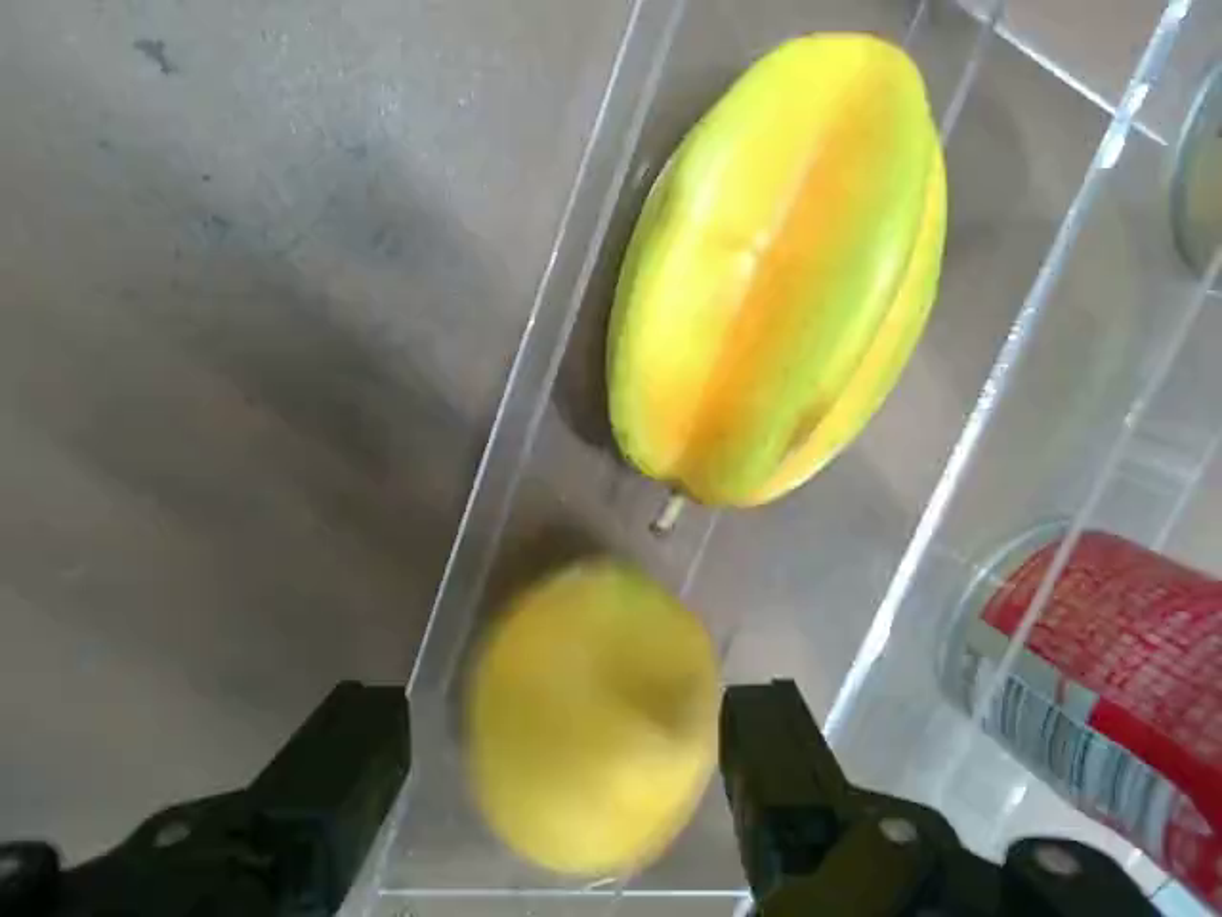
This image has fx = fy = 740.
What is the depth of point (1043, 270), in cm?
23.5
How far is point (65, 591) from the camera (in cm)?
17.2
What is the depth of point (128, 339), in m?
0.16
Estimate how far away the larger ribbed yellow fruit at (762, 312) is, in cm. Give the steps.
Real size ≈ 9.9 cm
Opposite edges: (684, 490), (883, 42)
Size in the image = √((883 - 684)² + (490 - 42)²) = 490 px
Depth = focal length × real size / size in the image = 740 × 9.9 / 490 = 15.0 cm
